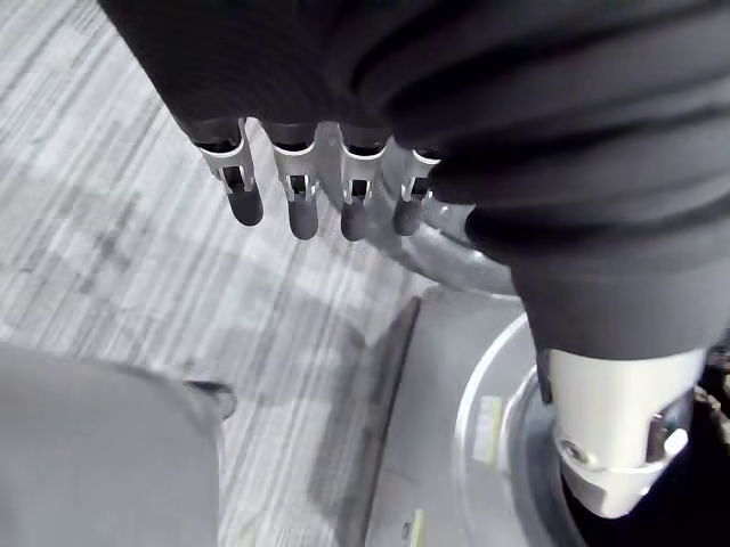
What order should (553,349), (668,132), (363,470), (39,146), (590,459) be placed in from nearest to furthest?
(668,132), (553,349), (590,459), (39,146), (363,470)

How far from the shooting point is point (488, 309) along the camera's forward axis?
0.639 m

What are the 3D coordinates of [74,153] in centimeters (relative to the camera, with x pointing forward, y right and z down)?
(50.9, -44.0, -19.3)

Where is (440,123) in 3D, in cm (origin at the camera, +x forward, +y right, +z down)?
(5.8, 1.1, -2.7)

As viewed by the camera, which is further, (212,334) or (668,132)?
(212,334)

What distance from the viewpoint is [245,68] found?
2.49 inches

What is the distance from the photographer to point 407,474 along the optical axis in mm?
654

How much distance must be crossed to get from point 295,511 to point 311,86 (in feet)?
2.157

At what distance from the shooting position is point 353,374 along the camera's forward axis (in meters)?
0.655

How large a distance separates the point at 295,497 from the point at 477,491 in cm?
29.0

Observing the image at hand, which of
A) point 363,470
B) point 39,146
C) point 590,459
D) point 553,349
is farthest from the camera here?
point 363,470

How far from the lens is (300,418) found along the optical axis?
0.596 m

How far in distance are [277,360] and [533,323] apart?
1.838ft

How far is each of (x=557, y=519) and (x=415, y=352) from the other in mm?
366

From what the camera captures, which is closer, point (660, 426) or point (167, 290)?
point (660, 426)

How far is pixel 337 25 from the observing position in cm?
5.1

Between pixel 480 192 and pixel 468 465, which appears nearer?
pixel 480 192

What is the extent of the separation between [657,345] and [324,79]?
84mm

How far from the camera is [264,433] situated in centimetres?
56.4

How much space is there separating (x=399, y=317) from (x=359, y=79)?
67.7 cm

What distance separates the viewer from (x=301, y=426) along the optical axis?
59.5 cm

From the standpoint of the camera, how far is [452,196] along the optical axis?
7.4 centimetres

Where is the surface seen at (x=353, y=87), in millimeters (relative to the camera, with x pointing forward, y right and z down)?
(62, -4, -35)
